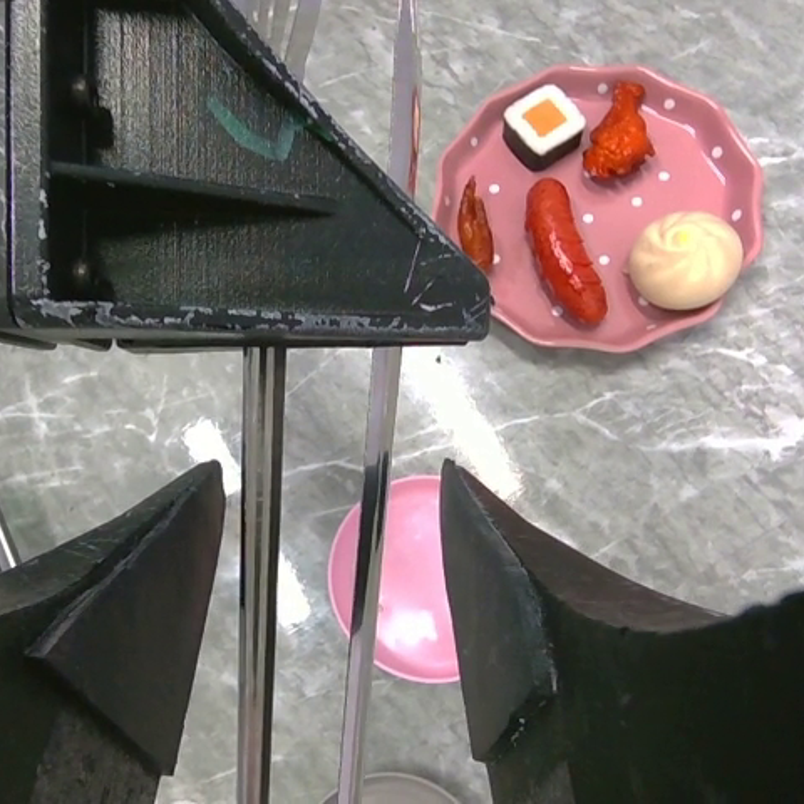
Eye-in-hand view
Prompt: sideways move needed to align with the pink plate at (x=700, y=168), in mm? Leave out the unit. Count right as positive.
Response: 223

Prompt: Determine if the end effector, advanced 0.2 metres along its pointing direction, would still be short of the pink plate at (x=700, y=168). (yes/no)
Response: yes

